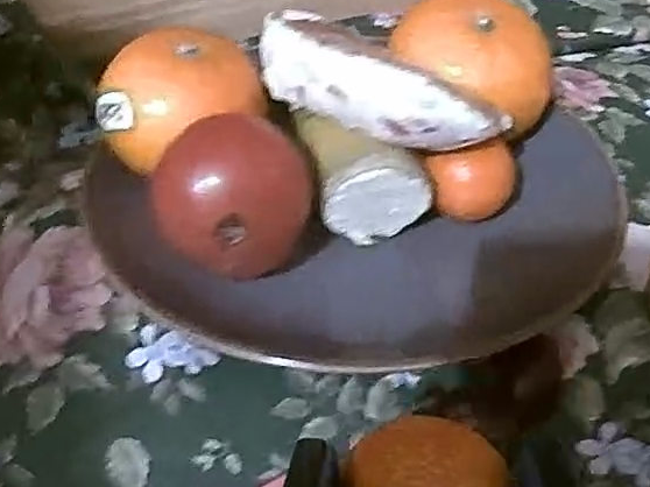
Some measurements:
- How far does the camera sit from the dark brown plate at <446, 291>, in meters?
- 0.230 meters
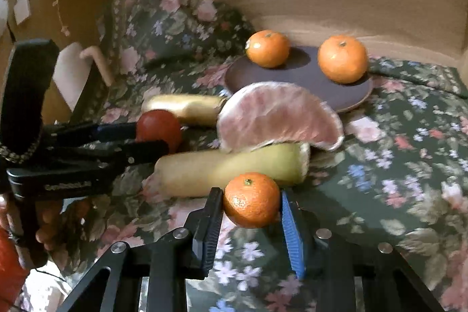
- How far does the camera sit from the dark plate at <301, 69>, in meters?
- 0.286 meters
